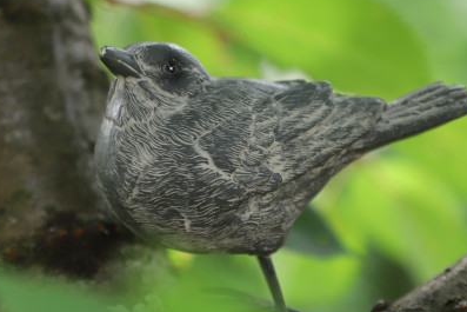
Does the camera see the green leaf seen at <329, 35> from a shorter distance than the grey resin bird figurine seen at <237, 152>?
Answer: No
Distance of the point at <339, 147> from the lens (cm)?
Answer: 35.2
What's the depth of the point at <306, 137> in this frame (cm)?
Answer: 35.0
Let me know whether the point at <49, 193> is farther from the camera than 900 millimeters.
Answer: No
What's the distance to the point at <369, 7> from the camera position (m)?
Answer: 0.457
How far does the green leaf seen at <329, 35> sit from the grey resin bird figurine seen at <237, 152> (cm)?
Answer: 14.3
